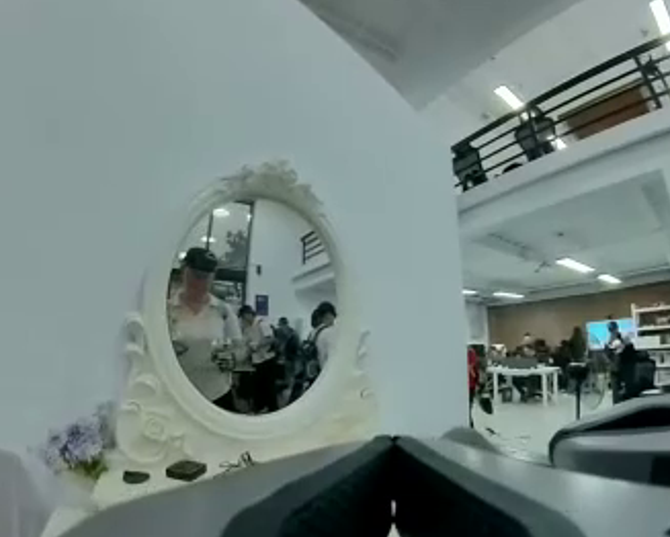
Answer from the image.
What's the z-distance of pixel (240, 357) from the camera?
74.4 cm
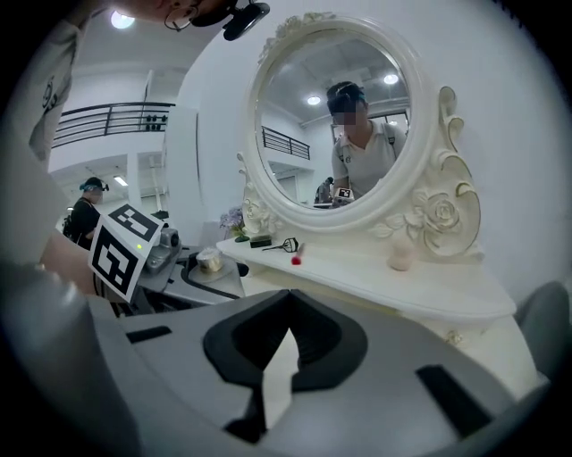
What's the z-distance of pixel (323, 233) from the camera?
31.4 cm
